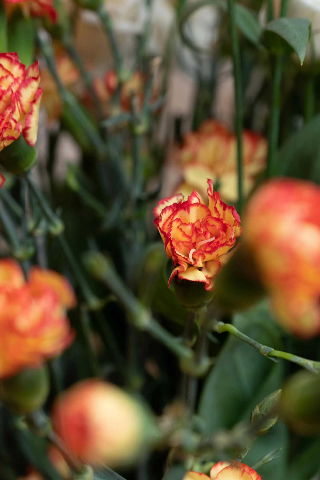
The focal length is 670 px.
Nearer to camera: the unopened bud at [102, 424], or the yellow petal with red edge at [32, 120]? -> The unopened bud.
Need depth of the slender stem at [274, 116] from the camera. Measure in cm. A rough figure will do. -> 33 centimeters.
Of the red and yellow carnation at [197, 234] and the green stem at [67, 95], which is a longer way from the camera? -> The green stem.
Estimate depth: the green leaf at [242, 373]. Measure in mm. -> 335 millimeters.
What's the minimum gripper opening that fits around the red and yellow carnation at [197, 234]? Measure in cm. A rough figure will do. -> 4 centimeters.
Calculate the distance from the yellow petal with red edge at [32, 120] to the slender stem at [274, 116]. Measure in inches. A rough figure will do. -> 5 inches.
